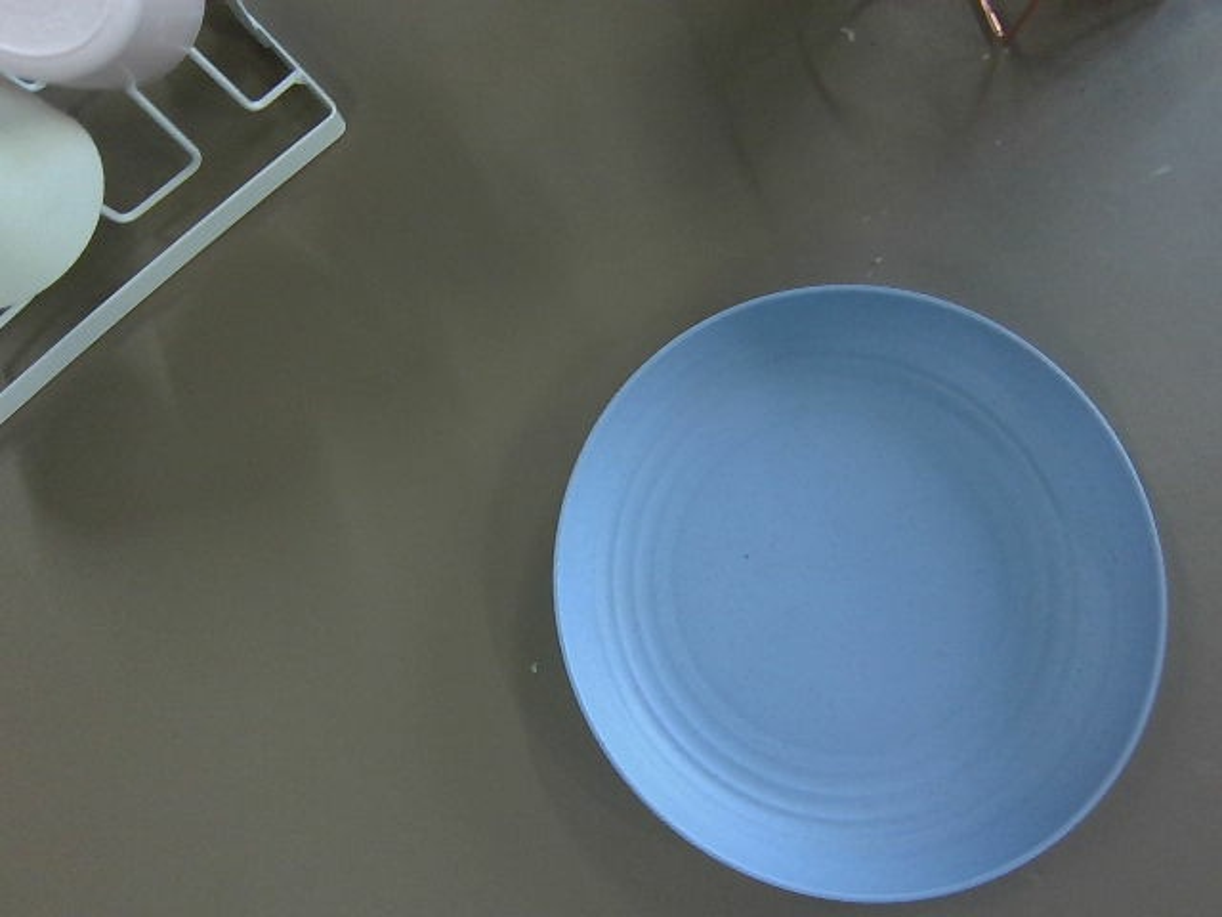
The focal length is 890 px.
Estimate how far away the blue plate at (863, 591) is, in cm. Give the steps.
True size: about 22.8 cm
Edge pixels: (556, 594), (1163, 594)
Apparent size = 1163 - 556 = 607 px
Depth = focal length * true size / apparent size = 890 * 22.8 / 607 = 33.4 cm
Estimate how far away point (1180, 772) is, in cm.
34.2
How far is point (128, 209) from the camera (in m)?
0.382
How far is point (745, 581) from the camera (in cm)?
35.3
